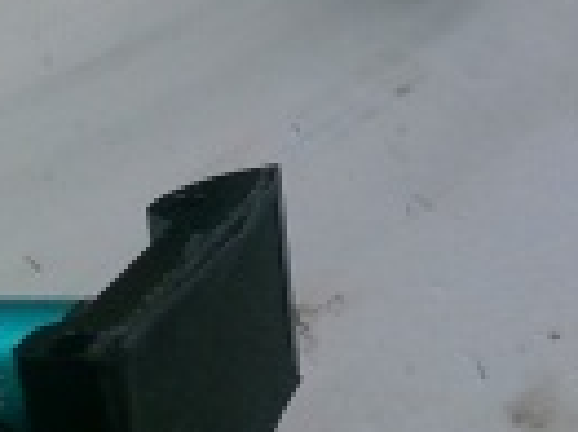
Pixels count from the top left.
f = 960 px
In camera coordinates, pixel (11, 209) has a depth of 231 mm.
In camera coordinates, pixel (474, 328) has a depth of 192 mm.
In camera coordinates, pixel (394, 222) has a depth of 215 mm.
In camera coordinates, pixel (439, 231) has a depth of 211 mm.
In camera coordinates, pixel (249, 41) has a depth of 267 mm.
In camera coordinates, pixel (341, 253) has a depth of 210 mm.
